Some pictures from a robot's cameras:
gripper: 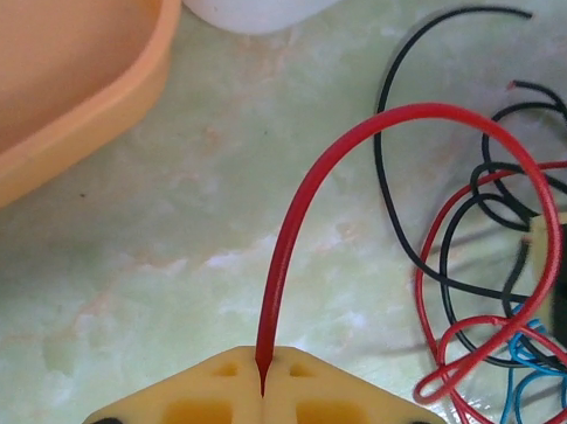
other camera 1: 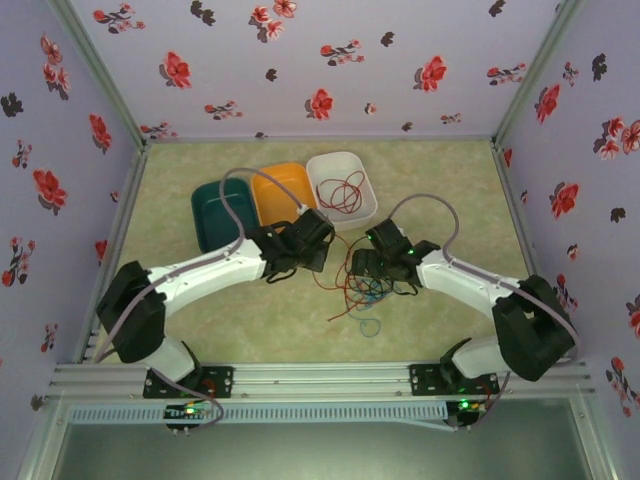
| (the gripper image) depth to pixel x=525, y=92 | 9.5 inches |
